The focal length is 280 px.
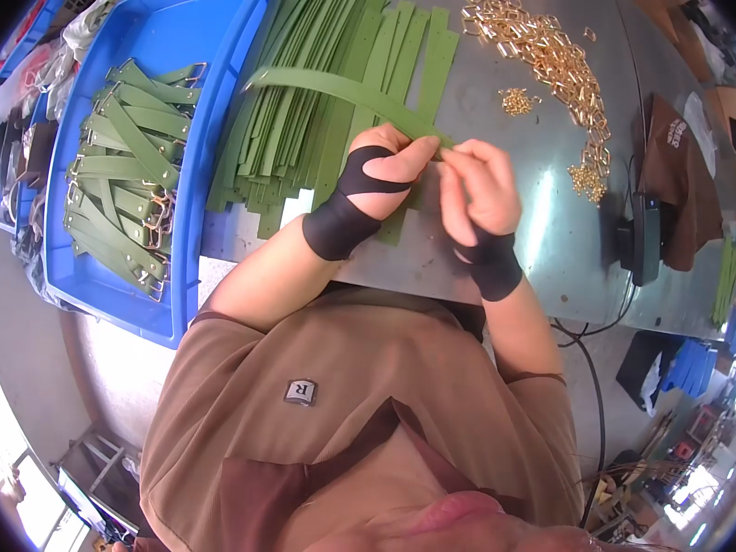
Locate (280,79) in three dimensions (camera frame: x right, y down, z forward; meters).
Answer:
(-0.091, -0.201, 0.228)

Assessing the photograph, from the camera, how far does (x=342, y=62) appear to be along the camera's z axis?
0.906ft

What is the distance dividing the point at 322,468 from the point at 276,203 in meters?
0.278

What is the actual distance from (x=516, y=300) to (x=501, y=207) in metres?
0.112

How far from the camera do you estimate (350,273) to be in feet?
1.128

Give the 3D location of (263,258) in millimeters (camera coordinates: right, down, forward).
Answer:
(-108, -18, 277)

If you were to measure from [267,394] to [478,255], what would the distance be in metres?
0.237

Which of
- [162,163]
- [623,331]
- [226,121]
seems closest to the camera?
[162,163]

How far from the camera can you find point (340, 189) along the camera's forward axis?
0.245m

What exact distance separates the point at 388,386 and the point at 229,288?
196mm

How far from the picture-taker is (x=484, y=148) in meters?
0.227

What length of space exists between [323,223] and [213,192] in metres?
0.162

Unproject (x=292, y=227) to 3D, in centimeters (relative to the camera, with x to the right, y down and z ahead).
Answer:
(-7.6, -4.8, 27.3)

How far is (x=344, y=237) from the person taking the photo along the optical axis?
0.264 meters

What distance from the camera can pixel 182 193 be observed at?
236mm

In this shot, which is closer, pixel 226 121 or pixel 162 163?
pixel 162 163

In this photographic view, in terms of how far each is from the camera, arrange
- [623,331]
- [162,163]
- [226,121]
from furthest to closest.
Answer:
[623,331] → [226,121] → [162,163]

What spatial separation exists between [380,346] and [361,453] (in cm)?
13.3

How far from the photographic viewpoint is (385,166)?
22.6 cm

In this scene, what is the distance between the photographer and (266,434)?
0.172 meters

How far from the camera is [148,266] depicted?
0.286 metres

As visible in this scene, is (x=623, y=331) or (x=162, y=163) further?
(x=623, y=331)
